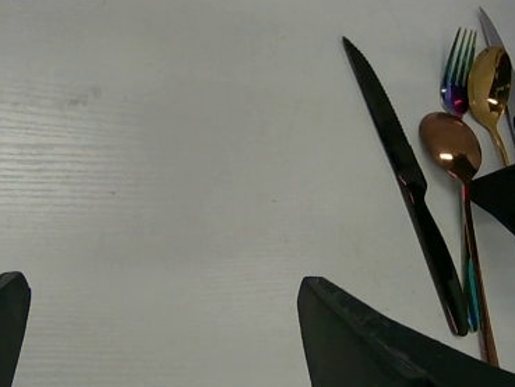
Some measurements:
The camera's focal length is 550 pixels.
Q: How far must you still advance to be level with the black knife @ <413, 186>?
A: The black knife @ <413, 186> is 17.1 centimetres ahead.
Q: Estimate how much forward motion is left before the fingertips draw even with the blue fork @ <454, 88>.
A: 23.9 centimetres ahead.
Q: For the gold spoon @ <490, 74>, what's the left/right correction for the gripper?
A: Close to 21.8 centimetres right.
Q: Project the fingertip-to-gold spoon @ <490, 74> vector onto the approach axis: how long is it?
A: Still 23.8 centimetres.
